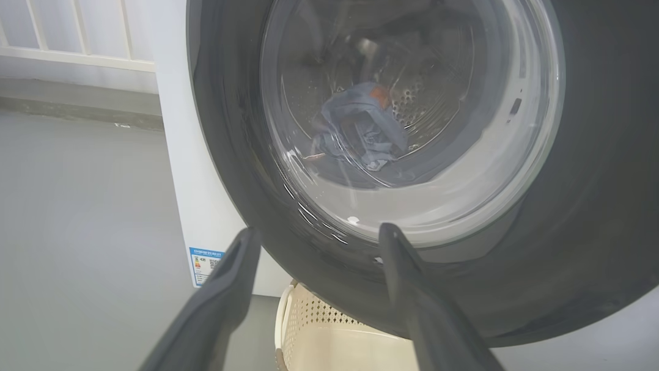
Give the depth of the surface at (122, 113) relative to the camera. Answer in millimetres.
1193mm

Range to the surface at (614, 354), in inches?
25in

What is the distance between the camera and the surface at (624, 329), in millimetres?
691mm

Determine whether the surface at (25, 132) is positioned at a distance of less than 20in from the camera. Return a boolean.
false

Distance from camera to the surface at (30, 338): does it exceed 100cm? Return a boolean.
false

